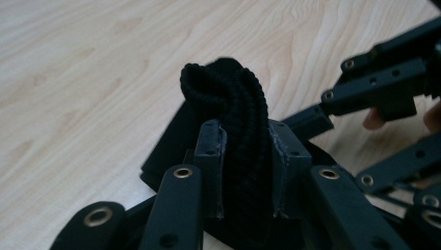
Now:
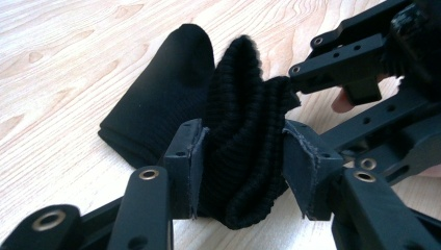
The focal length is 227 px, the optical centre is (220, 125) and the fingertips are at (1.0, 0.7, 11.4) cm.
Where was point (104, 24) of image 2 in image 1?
[104, 41]
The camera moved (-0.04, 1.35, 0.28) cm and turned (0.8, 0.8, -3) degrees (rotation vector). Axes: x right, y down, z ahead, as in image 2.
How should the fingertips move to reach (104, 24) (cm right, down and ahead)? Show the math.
Match in image 1: (104, 41)
Lens distortion: small
Without the rotation = (104, 41) rotated by (-0.8, -0.8, 3) degrees = (105, 38)
Shift in y = 38 - 24 = 14 px
Pixels from centre = 38 - 125 = -87 px
Depth = (focal length * move down - pixels from centre * move ahead) / shift = (227 * 1.35 - (-87) * 0.28) / 14 = (306.45 - (-24.36)) / 14 = 330.81 / 14 = 23.6 cm
Right of the camera ~ -12.2 cm
Down from the camera ~ -10.6 cm
From the fingertips = (right, down, depth) - fingertips = (-12.2, -10.6, 23.6) - (1.0, 0.7, 11.4) = (-13.2, -11.3, 12.2) cm
Between the fingers? no
